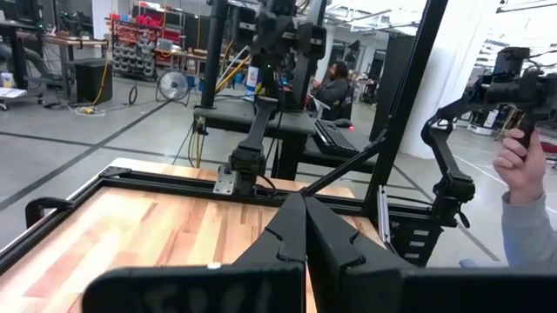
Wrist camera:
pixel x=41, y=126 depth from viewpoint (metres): 2.98
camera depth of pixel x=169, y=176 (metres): 0.78
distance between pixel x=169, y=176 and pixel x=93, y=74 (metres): 3.90
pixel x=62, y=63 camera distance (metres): 3.65
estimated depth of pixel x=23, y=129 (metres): 2.84
